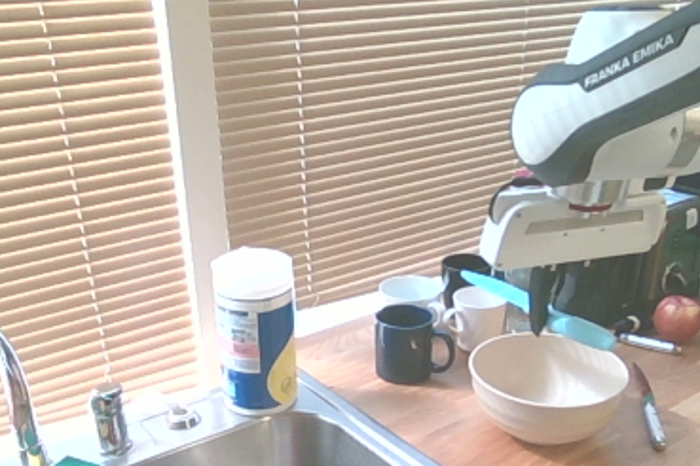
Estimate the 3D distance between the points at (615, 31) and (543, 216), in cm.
18.3
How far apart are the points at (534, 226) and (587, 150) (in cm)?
18.7
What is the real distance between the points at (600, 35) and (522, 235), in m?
0.199
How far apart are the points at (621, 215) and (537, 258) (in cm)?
9.9
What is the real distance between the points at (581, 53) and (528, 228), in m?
0.172
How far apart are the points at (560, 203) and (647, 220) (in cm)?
11.5
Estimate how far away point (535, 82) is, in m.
0.622
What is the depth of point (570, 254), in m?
0.797
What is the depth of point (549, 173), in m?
0.623
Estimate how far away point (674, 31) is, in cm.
49.3
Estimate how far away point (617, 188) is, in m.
0.737
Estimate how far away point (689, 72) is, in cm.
48.5
